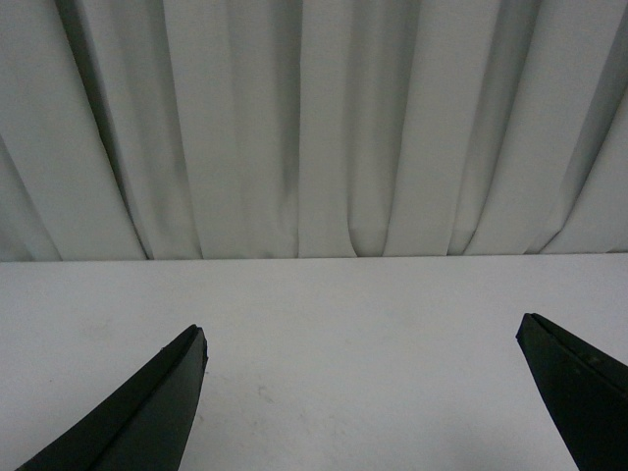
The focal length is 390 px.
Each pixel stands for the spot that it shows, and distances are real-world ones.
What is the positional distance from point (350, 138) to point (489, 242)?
10.90 inches

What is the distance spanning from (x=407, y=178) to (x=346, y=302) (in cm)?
18.5

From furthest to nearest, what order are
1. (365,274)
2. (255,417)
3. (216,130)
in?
(365,274)
(216,130)
(255,417)

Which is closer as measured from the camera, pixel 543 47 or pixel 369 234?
pixel 543 47

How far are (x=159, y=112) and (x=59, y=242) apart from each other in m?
0.270

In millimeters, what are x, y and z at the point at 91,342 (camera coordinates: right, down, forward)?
(-267, 123, 465)

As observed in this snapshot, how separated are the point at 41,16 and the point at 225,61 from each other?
192 millimetres

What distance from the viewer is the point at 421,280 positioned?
0.569 m

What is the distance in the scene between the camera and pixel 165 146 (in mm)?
506

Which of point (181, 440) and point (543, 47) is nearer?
point (181, 440)

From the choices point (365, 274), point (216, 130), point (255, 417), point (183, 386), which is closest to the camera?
point (183, 386)

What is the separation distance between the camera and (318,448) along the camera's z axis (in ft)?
1.144

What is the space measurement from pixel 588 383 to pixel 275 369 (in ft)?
1.253

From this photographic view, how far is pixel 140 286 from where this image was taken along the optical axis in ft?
1.824

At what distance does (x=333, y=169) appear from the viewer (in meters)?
0.512

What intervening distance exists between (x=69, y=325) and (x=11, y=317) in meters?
0.084

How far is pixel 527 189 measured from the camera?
0.531m

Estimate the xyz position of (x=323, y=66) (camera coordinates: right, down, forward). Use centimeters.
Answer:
(1.0, -19.5, 43.6)

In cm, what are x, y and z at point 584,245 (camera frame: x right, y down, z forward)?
(42.4, 0.9, 60.9)

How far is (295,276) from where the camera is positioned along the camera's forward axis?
578 mm

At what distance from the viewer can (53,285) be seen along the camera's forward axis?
1.831 ft

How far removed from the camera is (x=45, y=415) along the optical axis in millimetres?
382

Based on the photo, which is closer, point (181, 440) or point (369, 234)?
point (181, 440)
